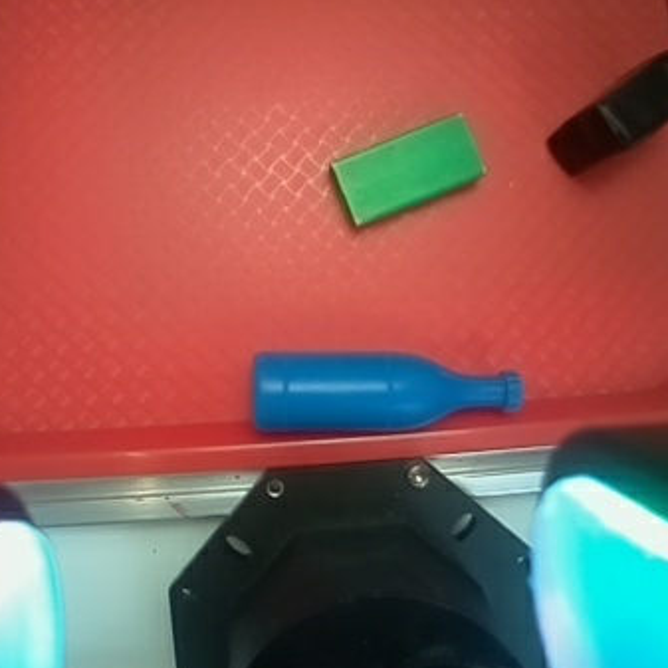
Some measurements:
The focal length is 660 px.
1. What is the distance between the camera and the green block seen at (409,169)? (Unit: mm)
about 282 mm
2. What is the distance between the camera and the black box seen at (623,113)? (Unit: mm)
about 253 mm
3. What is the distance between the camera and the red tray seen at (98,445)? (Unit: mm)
about 269 mm
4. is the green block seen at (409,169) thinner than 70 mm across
yes
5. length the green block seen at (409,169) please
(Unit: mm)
about 64 mm
